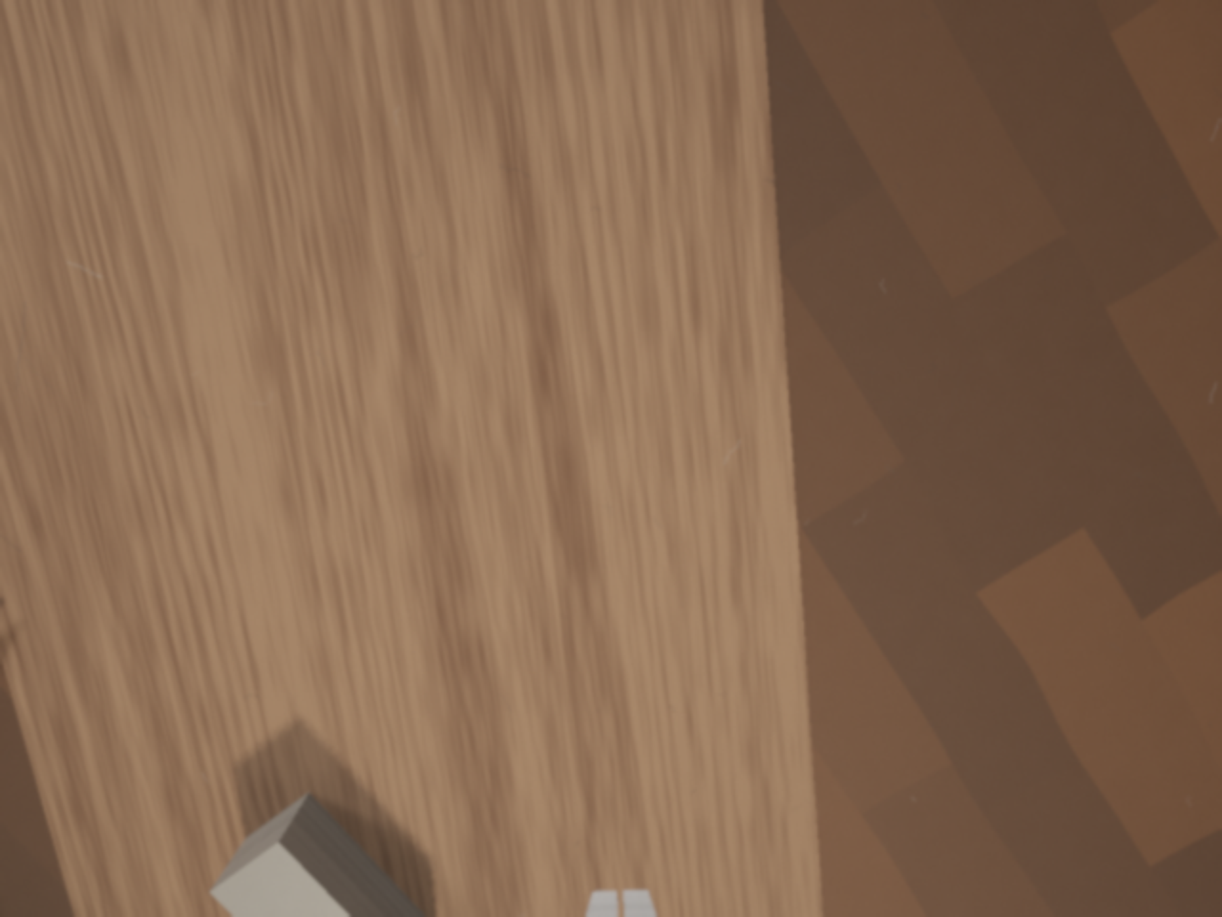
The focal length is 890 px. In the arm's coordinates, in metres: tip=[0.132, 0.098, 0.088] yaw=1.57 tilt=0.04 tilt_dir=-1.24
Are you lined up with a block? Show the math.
Block: pixel (308, 872)
Where the gripper would land: (631, 550)
Offset right in the image: about -0.099 m
Offset up in the image: about -0.092 m
Image right, in the arm's axes = (cos(yaw), sin(yaw)) = (cos(1.57), sin(1.57)) = (0.001, 1.000)
Image up, in the arm's axes = (-sin(yaw), cos(yaw)) = (-1.000, 0.001)
Move = offset right * image right + offset up * image up = -0.099 * (0.001, 1.000) + (-0.092) * (-1.000, 0.001) = (0.092, -0.099) m
Target = tip + move = (0.132, 0.098) + (0.092, -0.099) = (0.224, -0.001) m
Length of the move = sqrt(0.092^2 + (-0.099)^2) = 0.135 m
Lined up (within 0.02 m)? 0.135 >= 0.02, so no
